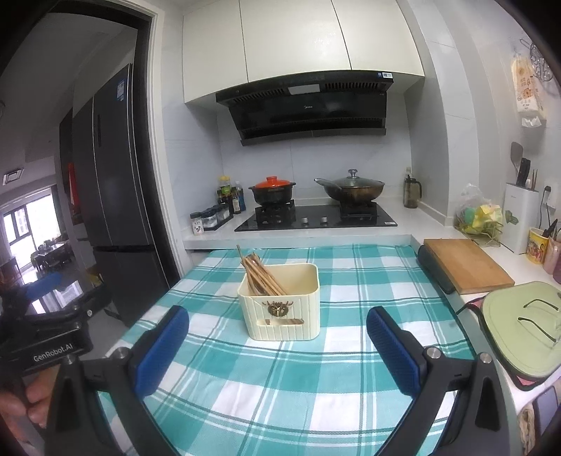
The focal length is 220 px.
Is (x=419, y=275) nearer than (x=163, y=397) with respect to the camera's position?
No

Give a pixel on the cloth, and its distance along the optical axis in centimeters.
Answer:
[281,386], 32.0 centimeters

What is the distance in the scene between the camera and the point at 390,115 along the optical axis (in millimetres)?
1017

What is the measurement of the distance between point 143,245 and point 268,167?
2.919 ft

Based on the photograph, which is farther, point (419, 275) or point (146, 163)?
point (146, 163)

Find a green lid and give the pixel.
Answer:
(522, 326)

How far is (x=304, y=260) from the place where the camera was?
0.765 m

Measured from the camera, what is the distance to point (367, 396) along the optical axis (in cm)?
26.7

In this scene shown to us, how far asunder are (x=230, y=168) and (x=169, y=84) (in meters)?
0.722

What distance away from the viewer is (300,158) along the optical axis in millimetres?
1261

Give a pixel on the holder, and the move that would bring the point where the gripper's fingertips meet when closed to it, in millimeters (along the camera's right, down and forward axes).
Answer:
[281,305], offset (7, 80, 260)

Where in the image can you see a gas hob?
(316, 218)

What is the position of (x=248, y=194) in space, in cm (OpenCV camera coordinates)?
(-19.1, -32.4, 142.9)

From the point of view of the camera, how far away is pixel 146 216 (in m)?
0.920

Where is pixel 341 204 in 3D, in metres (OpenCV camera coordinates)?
(0.323, -0.191, 1.031)

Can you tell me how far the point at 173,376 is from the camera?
34.1 centimetres

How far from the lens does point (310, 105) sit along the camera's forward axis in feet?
3.177

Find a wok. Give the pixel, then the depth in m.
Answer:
(351, 189), 0.890 m

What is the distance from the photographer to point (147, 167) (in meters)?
0.806

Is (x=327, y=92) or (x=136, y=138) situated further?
(x=327, y=92)

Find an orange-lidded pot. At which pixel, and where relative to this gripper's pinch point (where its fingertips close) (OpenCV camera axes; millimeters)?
(272, 191), offset (-22, -287, 911)

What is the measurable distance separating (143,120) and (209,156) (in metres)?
0.521

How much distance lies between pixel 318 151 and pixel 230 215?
0.666 meters
